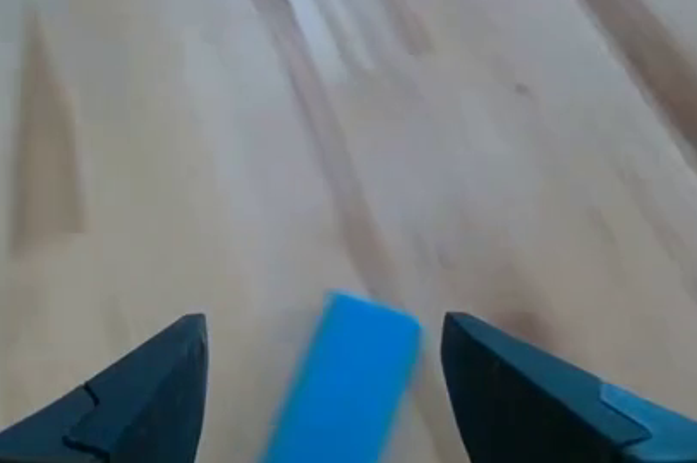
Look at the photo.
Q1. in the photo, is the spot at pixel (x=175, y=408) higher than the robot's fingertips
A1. no

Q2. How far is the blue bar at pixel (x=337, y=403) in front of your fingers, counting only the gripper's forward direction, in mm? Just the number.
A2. 19

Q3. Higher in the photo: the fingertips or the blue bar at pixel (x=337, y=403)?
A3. the fingertips

